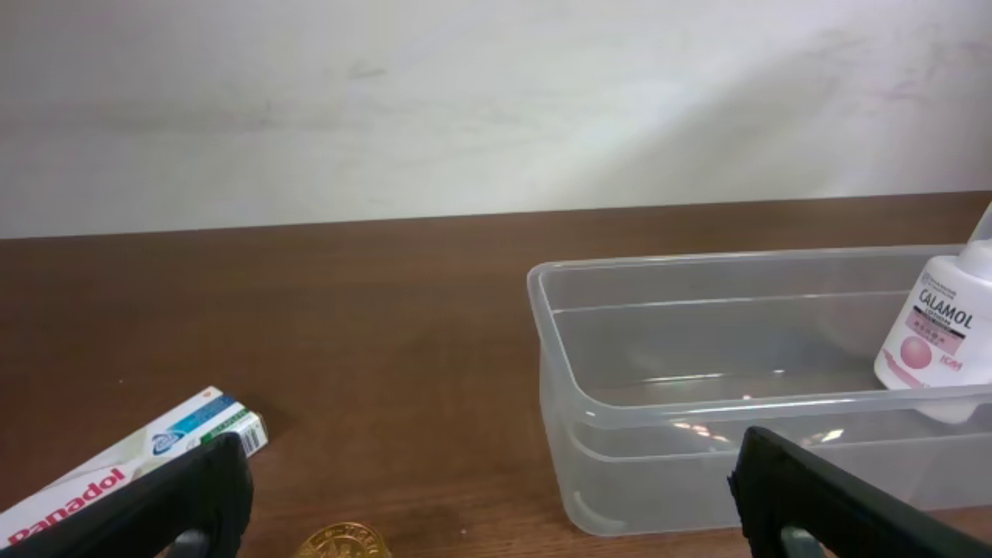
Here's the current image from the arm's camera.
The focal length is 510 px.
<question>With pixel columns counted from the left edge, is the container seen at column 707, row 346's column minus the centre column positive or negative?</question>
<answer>positive</answer>
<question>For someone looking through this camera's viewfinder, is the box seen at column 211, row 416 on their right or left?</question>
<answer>left</answer>
